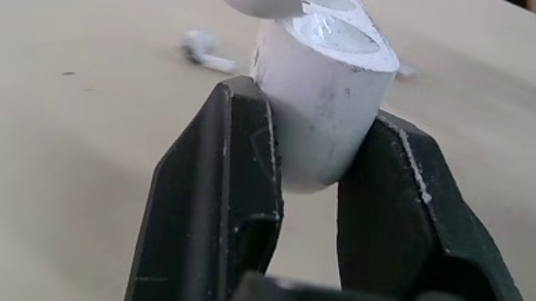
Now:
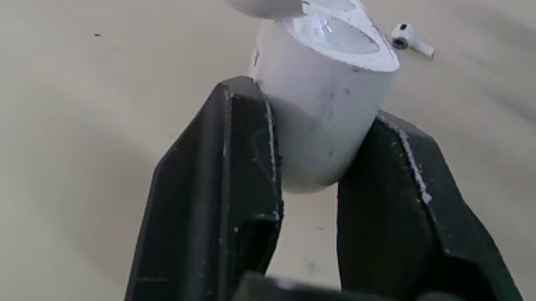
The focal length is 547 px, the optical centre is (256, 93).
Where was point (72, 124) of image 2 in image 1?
[59, 174]
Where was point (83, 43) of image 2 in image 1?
[56, 79]
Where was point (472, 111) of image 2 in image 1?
[454, 127]
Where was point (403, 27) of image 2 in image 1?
hidden
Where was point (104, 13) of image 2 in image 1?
[73, 43]
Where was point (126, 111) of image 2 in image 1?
[116, 155]
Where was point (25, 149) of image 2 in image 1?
[9, 208]
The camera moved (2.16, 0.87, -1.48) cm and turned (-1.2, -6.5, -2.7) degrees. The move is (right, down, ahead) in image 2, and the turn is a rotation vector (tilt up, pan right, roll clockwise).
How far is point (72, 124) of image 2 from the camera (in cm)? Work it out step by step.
Same point in image 1: (59, 174)
Lens distortion: small
Corrected for the turn = (59, 174) rotated by (1.2, 6.5, 2.7) degrees = (124, 152)
Parallax in x = 124 − 72 = 52 px
Pixels from centre = 124 − 256 = -132 px
Depth = (focal length × move right − pixels from centre × move ahead) / parallax = (547 × 2.16 − (-132) × (-1.48)) / 52 = (1181.52 − 195.36) / 52 = 986.16 / 52 = 19.0 cm
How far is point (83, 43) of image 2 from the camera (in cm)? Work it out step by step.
Same point in image 1: (56, 79)
Lens distortion: small
Corrected for the turn = (56, 79) rotated by (1.2, 6.5, 2.7) degrees = (125, 61)
Parallax in x = 125 − 83 = 42 px
Pixels from centre = 125 − 256 = -131 px
Depth = (focal length × move right − pixels from centre × move ahead) / parallax = (547 × 2.16 − (-131) × (-1.48)) / 42 = (1181.52 − 193.88) / 42 = 987.64 / 42 = 23.5 cm
